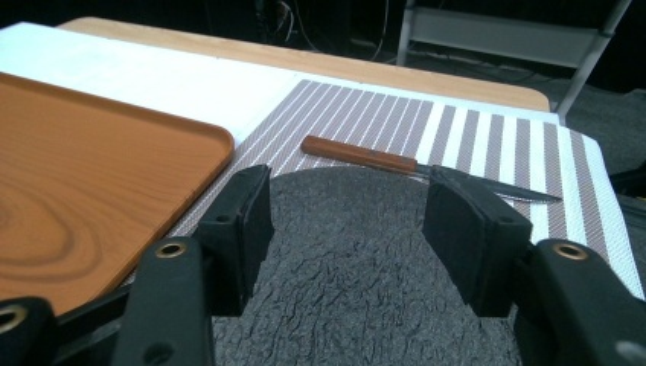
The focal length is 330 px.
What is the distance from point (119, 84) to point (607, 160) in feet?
5.206

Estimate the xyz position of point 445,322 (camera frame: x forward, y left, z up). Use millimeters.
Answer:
(175, -66, -74)

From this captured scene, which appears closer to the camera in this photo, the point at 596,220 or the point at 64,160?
the point at 596,220

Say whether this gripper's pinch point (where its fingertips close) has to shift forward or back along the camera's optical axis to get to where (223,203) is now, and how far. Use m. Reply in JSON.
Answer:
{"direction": "back", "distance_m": 0.030}

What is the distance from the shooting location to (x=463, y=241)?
0.273 ft

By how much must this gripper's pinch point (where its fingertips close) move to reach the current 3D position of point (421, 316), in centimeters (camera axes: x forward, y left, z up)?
(6.5, -4.5, -6.3)

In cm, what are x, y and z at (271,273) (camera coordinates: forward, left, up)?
(19.7, 3.0, -5.4)

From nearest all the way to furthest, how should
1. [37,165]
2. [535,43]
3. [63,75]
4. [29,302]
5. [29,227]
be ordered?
[29,302] < [29,227] < [37,165] < [63,75] < [535,43]

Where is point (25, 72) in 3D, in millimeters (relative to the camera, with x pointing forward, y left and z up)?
(421, 380, 143)

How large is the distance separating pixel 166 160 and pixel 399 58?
149.2 cm

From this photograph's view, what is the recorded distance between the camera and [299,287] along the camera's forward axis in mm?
192

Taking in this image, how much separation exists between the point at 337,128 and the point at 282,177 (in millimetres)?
103

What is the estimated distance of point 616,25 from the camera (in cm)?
119.3

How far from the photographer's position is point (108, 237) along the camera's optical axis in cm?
22.8

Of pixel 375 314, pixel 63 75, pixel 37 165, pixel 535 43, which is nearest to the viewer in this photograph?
pixel 375 314

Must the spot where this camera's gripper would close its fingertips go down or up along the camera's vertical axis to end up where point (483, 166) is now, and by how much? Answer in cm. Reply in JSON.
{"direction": "up", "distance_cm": 2.2}

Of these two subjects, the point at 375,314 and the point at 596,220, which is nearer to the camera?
the point at 375,314

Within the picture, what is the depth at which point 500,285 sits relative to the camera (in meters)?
0.077

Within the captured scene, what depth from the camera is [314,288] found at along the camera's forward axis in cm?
19.1

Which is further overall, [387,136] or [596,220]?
[387,136]

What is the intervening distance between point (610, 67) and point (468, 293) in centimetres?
192.8

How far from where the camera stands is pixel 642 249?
0.970 metres

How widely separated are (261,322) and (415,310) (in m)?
0.084

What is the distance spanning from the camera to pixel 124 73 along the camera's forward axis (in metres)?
0.413

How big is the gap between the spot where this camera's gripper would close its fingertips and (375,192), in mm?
122

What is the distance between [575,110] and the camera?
149.3 cm

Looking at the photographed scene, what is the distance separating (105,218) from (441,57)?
1.698 m
